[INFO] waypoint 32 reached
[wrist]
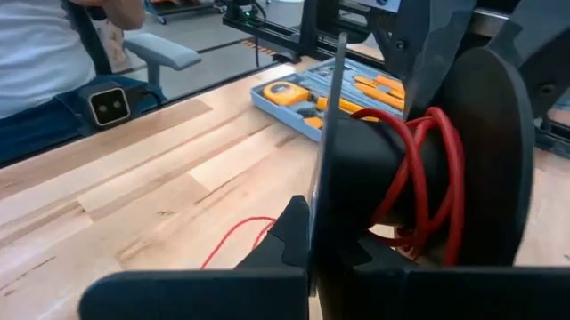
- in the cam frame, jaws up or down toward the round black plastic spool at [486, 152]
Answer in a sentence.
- Go up.
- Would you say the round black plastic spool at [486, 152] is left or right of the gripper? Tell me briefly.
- From what I can see, right.
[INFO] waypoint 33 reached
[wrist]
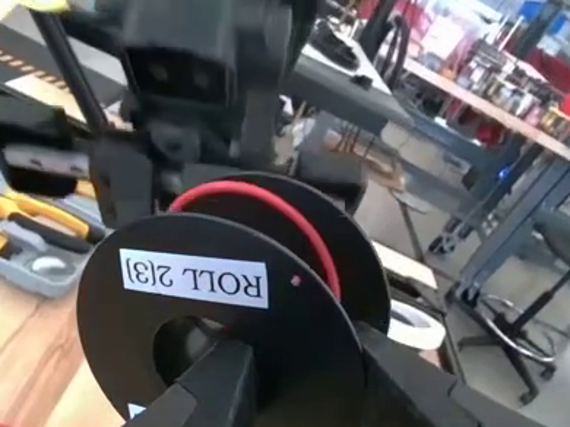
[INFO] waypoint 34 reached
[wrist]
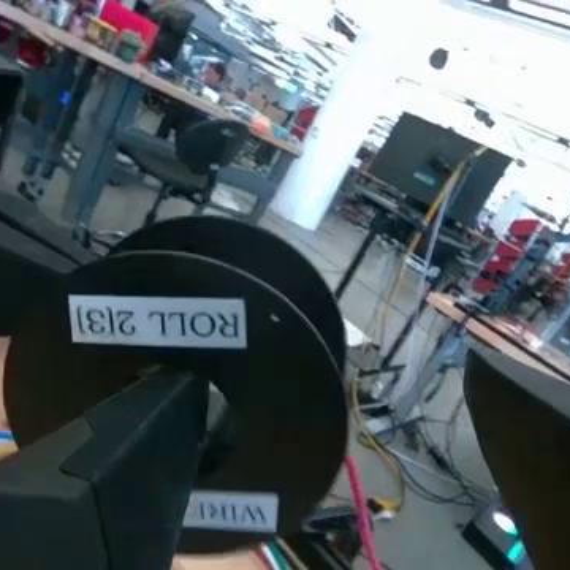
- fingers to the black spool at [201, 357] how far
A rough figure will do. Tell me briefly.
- Looks like 3 centimeters.
